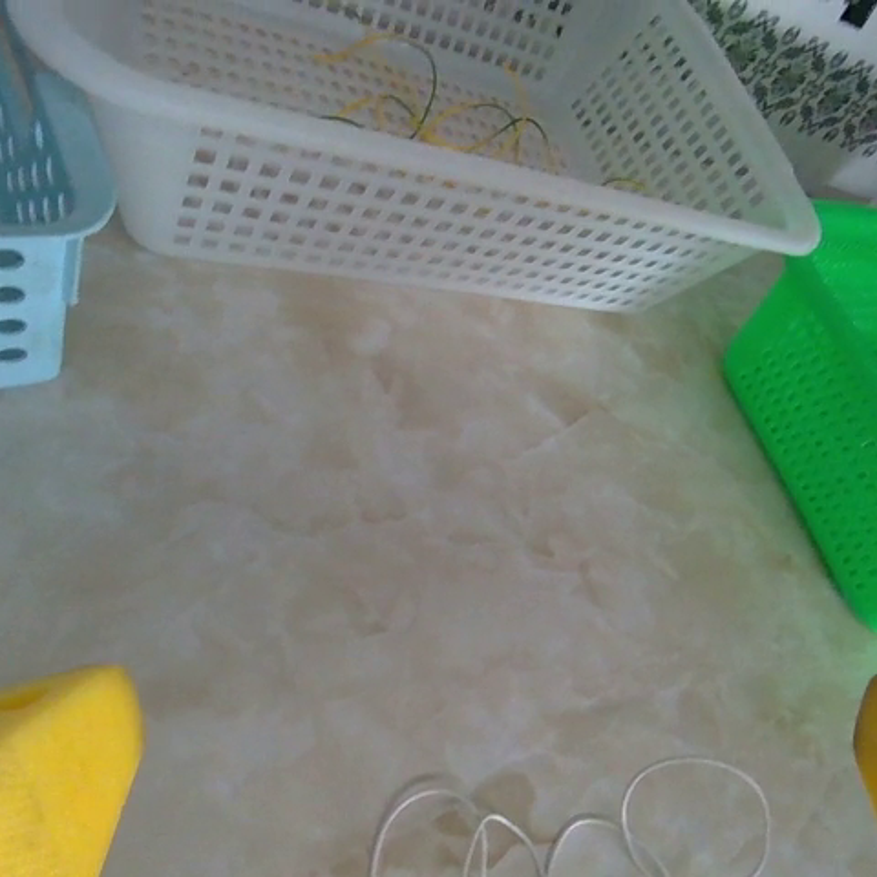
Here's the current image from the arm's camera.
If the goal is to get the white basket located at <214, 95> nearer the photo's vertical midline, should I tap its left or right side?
left
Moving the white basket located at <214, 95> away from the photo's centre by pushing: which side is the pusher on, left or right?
right
